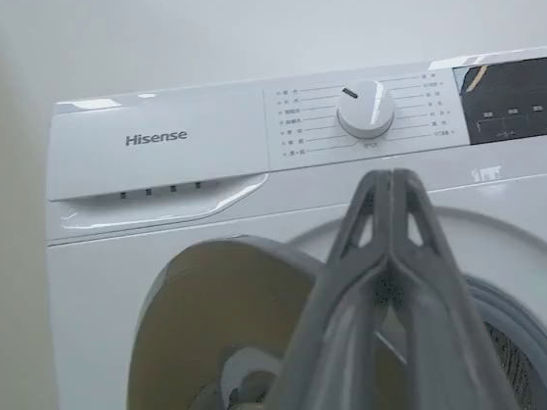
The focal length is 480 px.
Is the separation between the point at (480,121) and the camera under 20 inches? yes
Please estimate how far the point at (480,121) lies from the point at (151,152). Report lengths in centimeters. 31.4
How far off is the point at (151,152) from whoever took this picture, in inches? 18.9
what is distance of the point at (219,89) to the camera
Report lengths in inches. 18.8
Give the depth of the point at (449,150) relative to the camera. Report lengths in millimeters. 435
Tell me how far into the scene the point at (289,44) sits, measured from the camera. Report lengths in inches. 36.5
